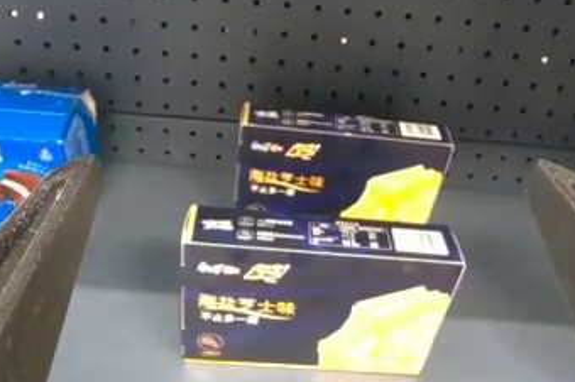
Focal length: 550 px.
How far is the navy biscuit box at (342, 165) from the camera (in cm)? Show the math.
Real span ~ 15.8 cm
Endpoints: (238, 155), (444, 176)
Span in pixels = sqrt((444 - 238)**2 + (176 - 155)**2) = 207 px
Depth = focal length * real span / span in pixels = 550 * 15.8 / 207 = 42.0 cm
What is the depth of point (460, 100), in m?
0.534
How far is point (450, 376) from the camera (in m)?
0.373
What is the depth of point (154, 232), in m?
0.460
